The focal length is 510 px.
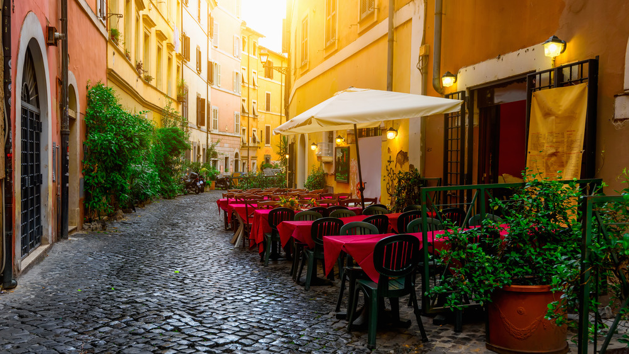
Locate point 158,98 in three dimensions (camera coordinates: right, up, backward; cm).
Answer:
(-600, 301, -1973)

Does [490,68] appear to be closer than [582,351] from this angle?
No

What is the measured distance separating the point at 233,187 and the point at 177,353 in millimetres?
22931

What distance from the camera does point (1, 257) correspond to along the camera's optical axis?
18.1 ft

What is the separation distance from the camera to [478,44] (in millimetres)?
7949

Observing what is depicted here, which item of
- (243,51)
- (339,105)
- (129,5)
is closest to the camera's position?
(339,105)

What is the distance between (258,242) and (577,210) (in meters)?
4.78

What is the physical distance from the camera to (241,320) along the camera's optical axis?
15.6ft

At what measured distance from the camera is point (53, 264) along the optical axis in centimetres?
699

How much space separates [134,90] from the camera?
15.1 m

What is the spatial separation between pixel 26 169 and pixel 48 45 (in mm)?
2172

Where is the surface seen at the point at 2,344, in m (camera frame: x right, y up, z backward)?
(-2.43, -1.30, -3.99)

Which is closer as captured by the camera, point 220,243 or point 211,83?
point 220,243

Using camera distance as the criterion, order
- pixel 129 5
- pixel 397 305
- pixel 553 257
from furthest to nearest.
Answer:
pixel 129 5
pixel 397 305
pixel 553 257

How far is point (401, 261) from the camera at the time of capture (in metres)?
4.32

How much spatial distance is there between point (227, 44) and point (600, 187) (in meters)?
34.2

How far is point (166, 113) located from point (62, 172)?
12217 mm

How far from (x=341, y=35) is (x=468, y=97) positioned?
6934 mm

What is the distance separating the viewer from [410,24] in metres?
10.1

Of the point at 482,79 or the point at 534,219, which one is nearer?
the point at 534,219

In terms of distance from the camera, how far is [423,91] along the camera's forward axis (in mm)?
9500

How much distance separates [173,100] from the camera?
22.6 m

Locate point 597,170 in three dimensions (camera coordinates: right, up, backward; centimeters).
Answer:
(307, 7, -559)
